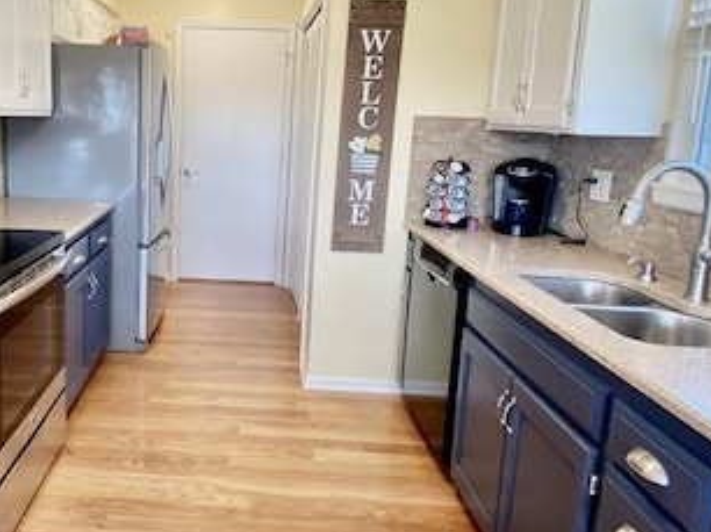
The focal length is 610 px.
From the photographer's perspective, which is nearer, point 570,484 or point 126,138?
point 570,484

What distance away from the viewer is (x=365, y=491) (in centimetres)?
247

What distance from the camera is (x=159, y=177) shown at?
3.39 metres

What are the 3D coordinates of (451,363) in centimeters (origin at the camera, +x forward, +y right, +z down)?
(249, 32, 36)

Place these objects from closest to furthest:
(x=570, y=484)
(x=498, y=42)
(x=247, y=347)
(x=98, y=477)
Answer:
1. (x=570, y=484)
2. (x=98, y=477)
3. (x=498, y=42)
4. (x=247, y=347)

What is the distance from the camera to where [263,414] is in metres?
2.93

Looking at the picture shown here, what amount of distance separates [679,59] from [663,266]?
2.31 feet

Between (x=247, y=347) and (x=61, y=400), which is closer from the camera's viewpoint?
(x=61, y=400)

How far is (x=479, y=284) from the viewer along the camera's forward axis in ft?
7.33

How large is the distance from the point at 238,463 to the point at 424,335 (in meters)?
0.95

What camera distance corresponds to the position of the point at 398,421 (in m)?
3.06

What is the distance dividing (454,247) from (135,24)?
3.37m

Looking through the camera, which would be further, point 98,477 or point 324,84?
point 324,84

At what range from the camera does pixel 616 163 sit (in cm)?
264

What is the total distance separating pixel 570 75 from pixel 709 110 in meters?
0.42

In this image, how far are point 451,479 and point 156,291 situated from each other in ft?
6.69

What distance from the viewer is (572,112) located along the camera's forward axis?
2.36 meters

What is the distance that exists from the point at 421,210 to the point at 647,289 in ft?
3.93

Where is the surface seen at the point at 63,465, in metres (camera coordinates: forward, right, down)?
(2.29, -1.16, 0.79)

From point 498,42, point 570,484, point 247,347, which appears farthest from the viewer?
point 247,347

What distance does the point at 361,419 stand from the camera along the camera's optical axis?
303cm

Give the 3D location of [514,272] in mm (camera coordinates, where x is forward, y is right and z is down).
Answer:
(2206, 487, 12)

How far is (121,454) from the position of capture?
2.43 metres
